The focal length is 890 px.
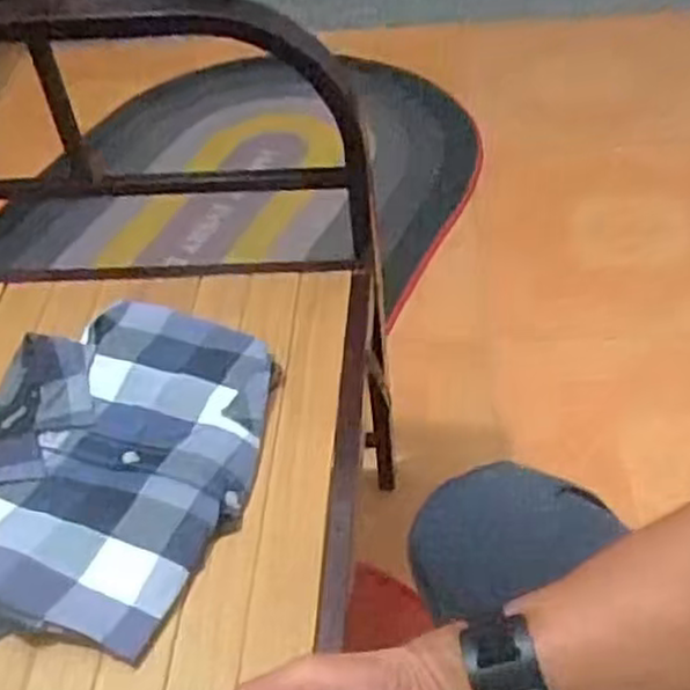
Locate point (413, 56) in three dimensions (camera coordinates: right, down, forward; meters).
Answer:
(0.149, -0.616, 1.966)

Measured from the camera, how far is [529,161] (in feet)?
5.275

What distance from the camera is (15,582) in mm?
624

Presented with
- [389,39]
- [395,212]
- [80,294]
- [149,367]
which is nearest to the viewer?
[149,367]

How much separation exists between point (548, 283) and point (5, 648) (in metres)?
1.055

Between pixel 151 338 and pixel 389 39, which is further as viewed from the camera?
pixel 389 39

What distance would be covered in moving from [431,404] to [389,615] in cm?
32.2

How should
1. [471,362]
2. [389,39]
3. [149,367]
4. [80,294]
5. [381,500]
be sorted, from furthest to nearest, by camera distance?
1. [389,39]
2. [471,362]
3. [381,500]
4. [80,294]
5. [149,367]

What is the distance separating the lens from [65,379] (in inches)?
30.90

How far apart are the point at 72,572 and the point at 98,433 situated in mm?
140

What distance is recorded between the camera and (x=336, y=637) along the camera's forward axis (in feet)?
3.400

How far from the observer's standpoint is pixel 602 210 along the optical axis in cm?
158.5

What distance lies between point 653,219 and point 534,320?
36.8 cm

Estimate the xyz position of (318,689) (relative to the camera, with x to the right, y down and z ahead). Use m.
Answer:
(-0.013, 0.168, 0.424)

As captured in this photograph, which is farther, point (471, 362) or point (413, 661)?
point (471, 362)

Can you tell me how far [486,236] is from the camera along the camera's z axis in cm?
152.4

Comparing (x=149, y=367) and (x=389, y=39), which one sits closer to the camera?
(x=149, y=367)

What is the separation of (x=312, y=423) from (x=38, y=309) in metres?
0.297

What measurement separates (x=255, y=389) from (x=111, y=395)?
0.129 metres

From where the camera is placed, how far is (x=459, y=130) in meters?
1.602

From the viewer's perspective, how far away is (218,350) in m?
0.789

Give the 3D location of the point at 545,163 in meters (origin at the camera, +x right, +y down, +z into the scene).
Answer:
(0.360, -0.321, 1.615)
